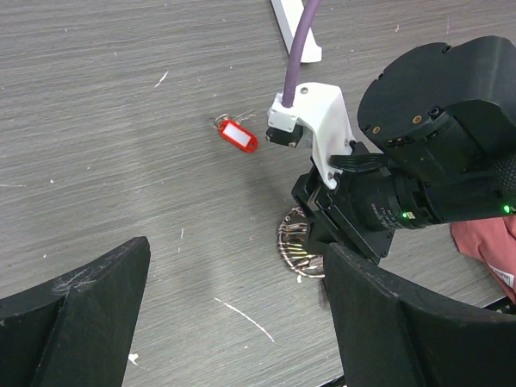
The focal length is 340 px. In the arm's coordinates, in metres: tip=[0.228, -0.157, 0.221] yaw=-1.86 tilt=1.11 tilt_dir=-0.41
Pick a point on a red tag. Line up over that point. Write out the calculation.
Red tag: at (232, 131)
Going straight down, the gripper lands at: (190, 265)
Error right in the image ≈ 0.040 m
Error up in the image ≈ 0.151 m
Image right, in the arm's axes = (cos(yaw), sin(yaw)) = (cos(-1.86), sin(-1.86)) = (-0.285, -0.958)
Image up, in the arm's axes = (-sin(yaw), cos(yaw)) = (0.958, -0.285)
Move = error right × image right + error up × image up = 0.040 × (-0.285, -0.958) + 0.151 × (0.958, -0.285) = (0.133, -0.081) m
Target = tip + move = (0.228, -0.157) + (0.133, -0.081) = (0.361, -0.238) m
Length of the move = √(0.133² + (-0.081)²) = 0.156 m
Already lined up (within 0.02 m)? 0.156 ≥ 0.02, so no
